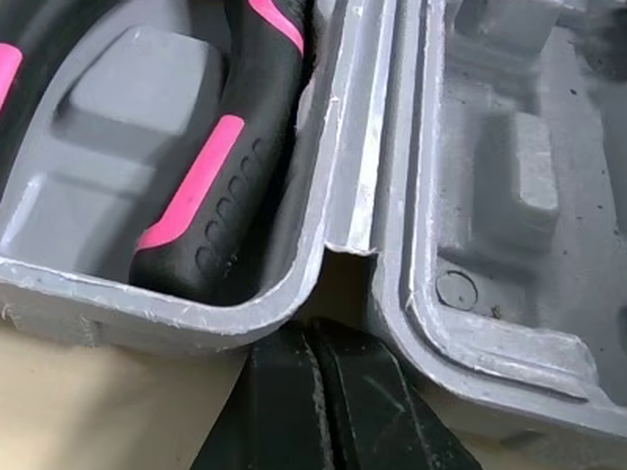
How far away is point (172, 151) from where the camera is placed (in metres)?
0.102

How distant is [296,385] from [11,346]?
44mm

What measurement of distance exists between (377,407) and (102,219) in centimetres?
5.2

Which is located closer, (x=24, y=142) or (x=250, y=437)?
(x=250, y=437)

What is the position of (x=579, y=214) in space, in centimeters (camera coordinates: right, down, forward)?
(5.0, -0.3, 12.1)

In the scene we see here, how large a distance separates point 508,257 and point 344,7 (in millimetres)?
53

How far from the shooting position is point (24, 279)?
7.1cm

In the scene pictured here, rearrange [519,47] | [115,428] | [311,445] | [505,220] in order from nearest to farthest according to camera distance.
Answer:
[311,445] → [115,428] → [505,220] → [519,47]

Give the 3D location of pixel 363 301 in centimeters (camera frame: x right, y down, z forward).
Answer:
(0.7, 1.0, 8.8)

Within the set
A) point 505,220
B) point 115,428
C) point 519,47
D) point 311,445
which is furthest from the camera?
point 519,47

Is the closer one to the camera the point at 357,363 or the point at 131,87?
the point at 357,363

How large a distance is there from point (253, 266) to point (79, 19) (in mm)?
54

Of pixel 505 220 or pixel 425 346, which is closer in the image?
pixel 425 346

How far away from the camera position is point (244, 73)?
10.3 centimetres

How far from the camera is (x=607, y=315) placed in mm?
110

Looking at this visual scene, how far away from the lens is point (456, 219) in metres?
0.113

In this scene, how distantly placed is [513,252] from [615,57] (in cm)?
6.6

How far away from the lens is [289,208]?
0.299 ft

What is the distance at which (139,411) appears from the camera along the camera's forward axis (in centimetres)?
8.6

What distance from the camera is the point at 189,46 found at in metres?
0.112

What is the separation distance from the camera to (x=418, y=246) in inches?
3.42

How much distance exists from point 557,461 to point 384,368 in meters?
0.037

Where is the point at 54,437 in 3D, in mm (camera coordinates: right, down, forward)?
(-36, 28, 82)
